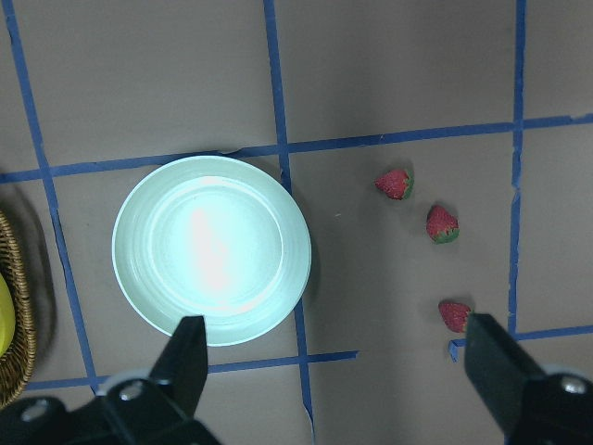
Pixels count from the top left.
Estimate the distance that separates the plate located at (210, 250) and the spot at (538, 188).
351 mm

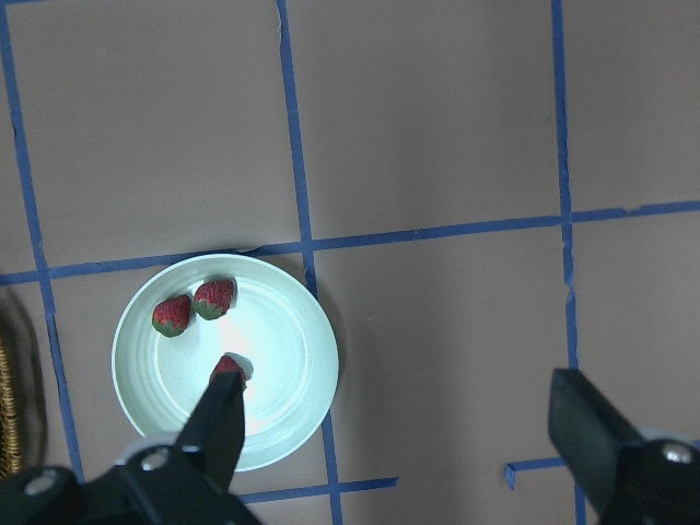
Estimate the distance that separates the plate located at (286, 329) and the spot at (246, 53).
248 mm

